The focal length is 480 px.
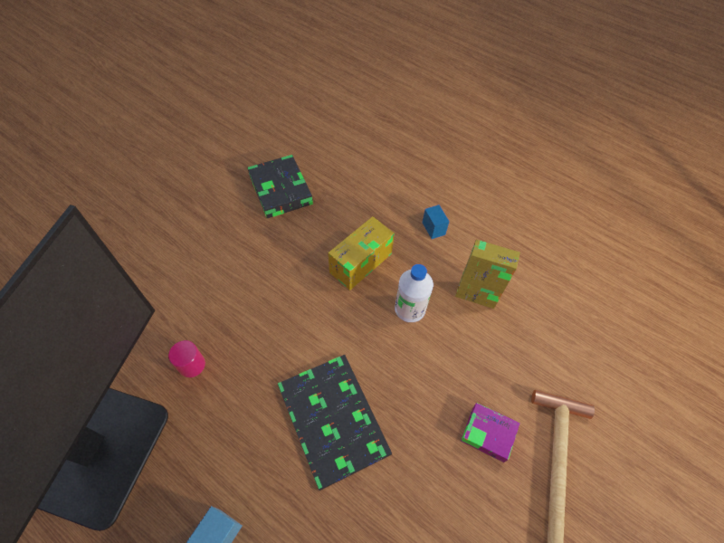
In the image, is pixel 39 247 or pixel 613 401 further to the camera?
pixel 613 401

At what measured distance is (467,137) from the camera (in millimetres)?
1316

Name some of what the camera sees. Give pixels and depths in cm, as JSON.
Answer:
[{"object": "box", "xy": [487, 273], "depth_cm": 94.2}, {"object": "bottle", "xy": [414, 293], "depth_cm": 92.3}, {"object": "cylinder", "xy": [186, 358], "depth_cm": 89.9}]

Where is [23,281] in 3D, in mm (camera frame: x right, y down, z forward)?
(-420, 12, 594)

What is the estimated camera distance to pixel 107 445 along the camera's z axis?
866 millimetres

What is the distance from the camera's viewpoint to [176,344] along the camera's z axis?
91.3 cm

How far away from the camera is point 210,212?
3.811 ft

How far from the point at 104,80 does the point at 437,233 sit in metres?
1.087

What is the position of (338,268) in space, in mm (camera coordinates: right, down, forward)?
(-51, -7, 1023)

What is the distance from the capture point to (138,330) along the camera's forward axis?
34.23 inches

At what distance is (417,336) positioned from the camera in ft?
3.289

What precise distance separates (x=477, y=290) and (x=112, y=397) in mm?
750

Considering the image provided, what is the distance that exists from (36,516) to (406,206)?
954mm

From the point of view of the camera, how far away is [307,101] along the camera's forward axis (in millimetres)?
1378

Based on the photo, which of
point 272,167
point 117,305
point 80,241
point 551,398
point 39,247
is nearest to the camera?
point 39,247

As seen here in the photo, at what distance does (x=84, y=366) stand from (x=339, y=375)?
17.34 inches

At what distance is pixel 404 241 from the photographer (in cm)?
112.9

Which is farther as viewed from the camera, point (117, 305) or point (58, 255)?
point (117, 305)
